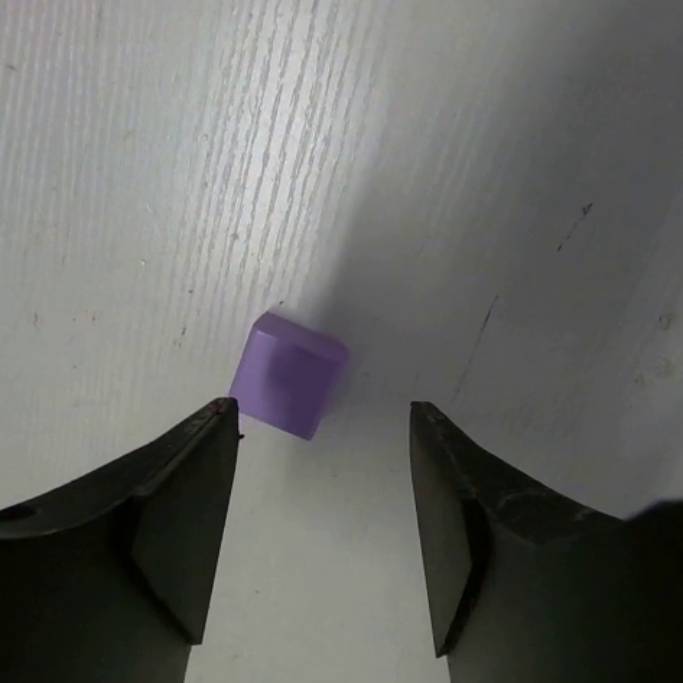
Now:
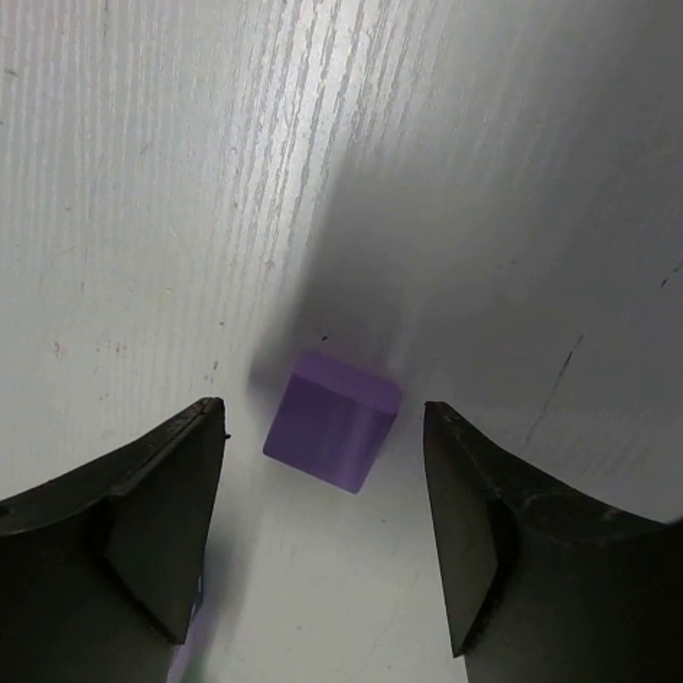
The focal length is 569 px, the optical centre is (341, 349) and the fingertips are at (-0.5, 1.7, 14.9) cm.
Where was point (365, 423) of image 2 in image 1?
[316, 376]
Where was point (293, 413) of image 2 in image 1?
[251, 369]
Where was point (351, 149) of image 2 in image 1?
[305, 136]
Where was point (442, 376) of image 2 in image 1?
[382, 333]
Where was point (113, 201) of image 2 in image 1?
[96, 181]
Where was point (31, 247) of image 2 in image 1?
[17, 223]
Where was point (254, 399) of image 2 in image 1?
[217, 358]
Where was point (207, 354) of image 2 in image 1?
[176, 320]
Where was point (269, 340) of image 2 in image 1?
[232, 304]
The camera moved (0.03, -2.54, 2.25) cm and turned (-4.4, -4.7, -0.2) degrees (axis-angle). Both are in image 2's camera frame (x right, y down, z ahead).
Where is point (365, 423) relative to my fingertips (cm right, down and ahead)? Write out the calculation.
Same point in image 1: (316, 376)
Lens distortion: small
Without the rotation = (316, 376) rotated by (4.4, 4.7, 0.2) degrees = (363, 332)
Shift in y = 332 - 423 = -91 px
Pixels from centre = 332 - 349 = -17 px
Depth = (focal length × move down - pixels from centre × move ahead) / shift = (569 × (-2.54) - (-17) × 2.25) / (-91) = (-1445.26 - (-38.25)) / (-91) = -1407.01 / (-91) = 15.5 cm
Right of the camera = (x - centre x) × depth / focal length = (365 - 341) × 15.5 / 569 = 0.7 cm
Down from the camera = (y - centre y) × depth / focal length = (423 - 349) × 15.5 / 569 = 2.0 cm
Offset = (right, down, depth) - fingertips = (0.7, 2.0, 15.5) - (-0.5, 1.7, 14.9) = (1.2, 0.3, 0.6) cm
Would the fingertips close on that exact spot? yes
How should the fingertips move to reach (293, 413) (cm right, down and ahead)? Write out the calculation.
Same point in image 1: (251, 369)
Lens distortion: small
Without the rotation = (251, 369) rotated by (4.4, 4.7, 0.2) degrees = (298, 325)
Shift in y = 325 - 413 = -88 px
Pixels from centre = 325 - 349 = -24 px
Depth = (focal length × move down - pixels from centre × move ahead) / shift = (569 × (-2.54) - (-24) × 2.25) / (-88) = (-1445.26 - (-54)) / (-88) = -1391.26 / (-88) = 15.8 cm
Right of the camera = (x - centre x) × depth / focal length = (293 - 341) × 15.8 / 569 = -1.3 cm
Down from the camera = (y - centre y) × depth / focal length = (413 - 349) × 15.8 / 569 = 1.8 cm
Offset = (right, down, depth) - fingertips = (-1.3, 1.8, 15.8) - (-0.5, 1.7, 14.9) = (-0.8, 0.1, 0.9) cm
Would the fingertips close on that exact spot? yes
